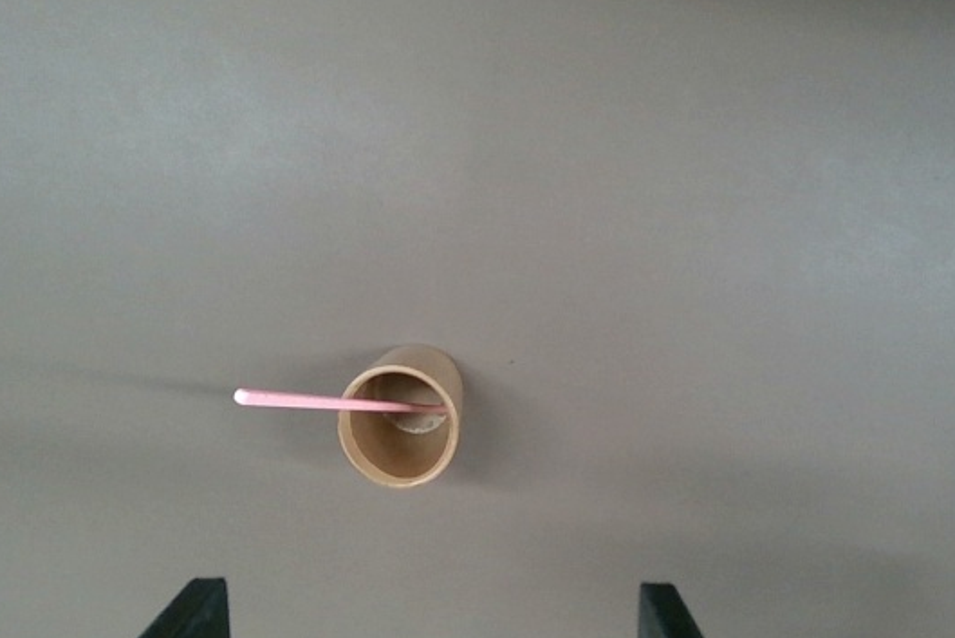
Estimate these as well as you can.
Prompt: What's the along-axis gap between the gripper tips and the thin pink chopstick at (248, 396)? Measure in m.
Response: 0.214 m

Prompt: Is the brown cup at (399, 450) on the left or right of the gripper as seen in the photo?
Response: Left

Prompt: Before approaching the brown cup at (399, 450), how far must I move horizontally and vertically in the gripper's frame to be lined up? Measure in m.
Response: Left 0.050 m, then down 0.061 m

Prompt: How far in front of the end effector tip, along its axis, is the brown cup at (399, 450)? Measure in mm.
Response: 353 mm

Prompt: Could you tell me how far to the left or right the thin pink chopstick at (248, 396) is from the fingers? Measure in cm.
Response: Left 11.5 cm

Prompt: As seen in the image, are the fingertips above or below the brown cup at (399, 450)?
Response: Below

